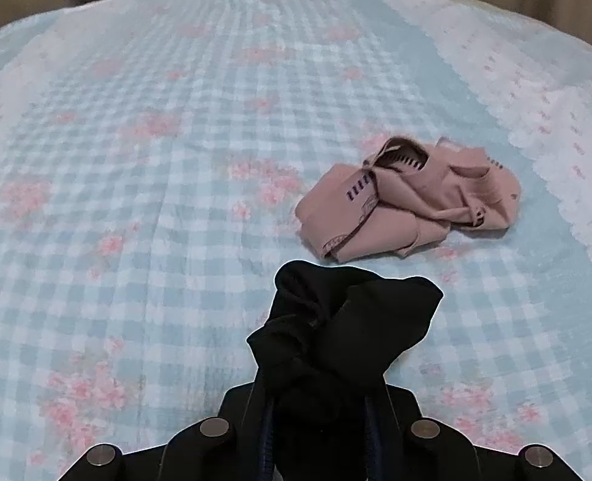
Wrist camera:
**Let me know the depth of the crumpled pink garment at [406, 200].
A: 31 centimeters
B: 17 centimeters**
B: 17 centimeters

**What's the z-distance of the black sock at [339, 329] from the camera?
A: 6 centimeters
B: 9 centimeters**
B: 9 centimeters

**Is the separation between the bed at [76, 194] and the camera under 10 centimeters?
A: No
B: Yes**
A: No

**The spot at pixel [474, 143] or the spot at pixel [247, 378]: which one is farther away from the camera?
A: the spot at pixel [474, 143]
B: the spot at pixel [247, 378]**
A: the spot at pixel [474, 143]

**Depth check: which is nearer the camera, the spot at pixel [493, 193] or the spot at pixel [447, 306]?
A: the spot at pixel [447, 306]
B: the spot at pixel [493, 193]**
A: the spot at pixel [447, 306]

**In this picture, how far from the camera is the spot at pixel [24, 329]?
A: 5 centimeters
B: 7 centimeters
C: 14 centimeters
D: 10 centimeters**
C: 14 centimeters

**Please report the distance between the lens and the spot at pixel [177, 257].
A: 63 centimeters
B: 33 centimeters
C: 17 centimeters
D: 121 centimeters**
C: 17 centimeters

